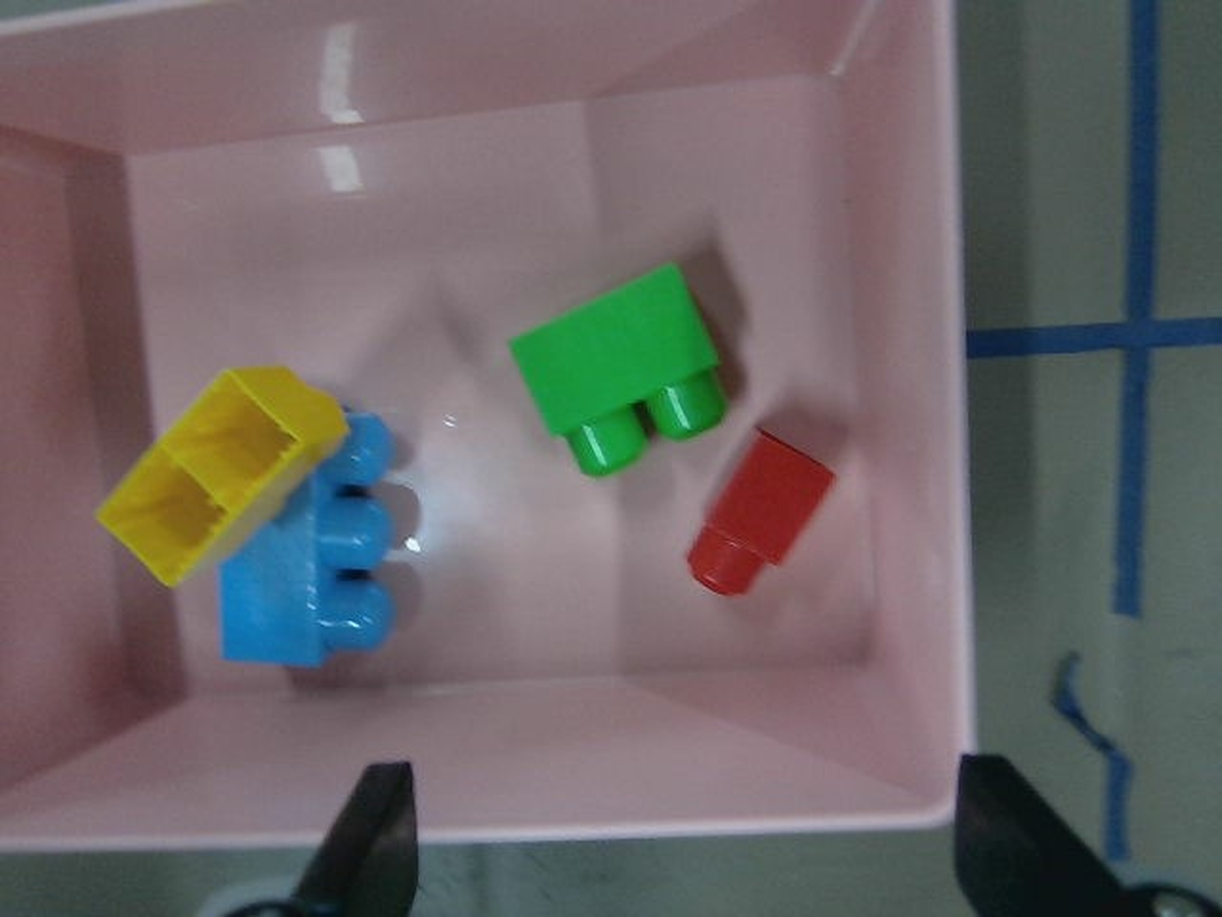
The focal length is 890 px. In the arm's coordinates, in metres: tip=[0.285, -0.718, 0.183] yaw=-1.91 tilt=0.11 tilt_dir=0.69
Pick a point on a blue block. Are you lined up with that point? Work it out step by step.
Blue block: at (302, 600)
Where the gripper would land: (692, 583)
Gap right in the image ≈ -0.139 m
Gap up in the image ≈ 0.000 m
Image right, in the arm's axes = (cos(yaw), sin(yaw)) = (cos(-1.91), sin(-1.91)) = (-0.333, -0.943)
Image up, in the arm's axes = (-sin(yaw), cos(yaw)) = (0.943, -0.333)
Move = gap right · image right + gap up · image up = -0.139 · (-0.333, -0.943) + 0.000 · (0.943, -0.333) = (0.046, 0.131) m
New position = tip + move = (0.285, -0.718) + (0.046, 0.131) = (0.331, -0.587) m
Length of the move = √(0.046² + 0.131²) = 0.139 m
Lined up (within 0.02 m)? 0.139 ≥ 0.02, so no
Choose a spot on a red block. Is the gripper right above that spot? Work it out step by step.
Red block: at (778, 486)
Where the gripper would land: (692, 583)
Gap right in the image ≈ 0.030 m
Gap up in the image ≈ 0.039 m
Image right, in the arm's axes = (cos(yaw), sin(yaw)) = (cos(-1.91), sin(-1.91)) = (-0.333, -0.943)
Image up, in the arm's axes = (-sin(yaw), cos(yaw)) = (0.943, -0.333)
Move = gap right · image right + gap up · image up = 0.030 · (-0.333, -0.943) + 0.039 · (0.943, -0.333) = (0.027, -0.041) m
New position = tip + move = (0.285, -0.718) + (0.027, -0.041) = (0.312, -0.759) m
Length of the move = √(0.027² + (-0.041)²) = 0.049 m
Lined up (within 0.02 m)? 0.049 ≥ 0.02, so no
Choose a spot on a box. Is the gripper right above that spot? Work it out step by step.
Box: at (350, 191)
Where the gripper would land: (692, 583)
Gap right in the image ≈ -0.125 m
Gap up in the image ≈ 0.150 m
Image right, in the arm's axes = (cos(yaw), sin(yaw)) = (cos(-1.91), sin(-1.91)) = (-0.333, -0.943)
Image up, in the arm's axes = (-sin(yaw), cos(yaw)) = (0.943, -0.333)
Move = gap right · image right + gap up · image up = -0.125 · (-0.333, -0.943) + 0.150 · (0.943, -0.333) = (0.183, 0.068) m
New position = tip + move = (0.285, -0.718) + (0.183, 0.068) = (0.468, -0.650) m
Length of the move = √(0.183² + 0.068²) = 0.195 m
Lined up (within 0.02 m)? 0.195 ≥ 0.02, so no
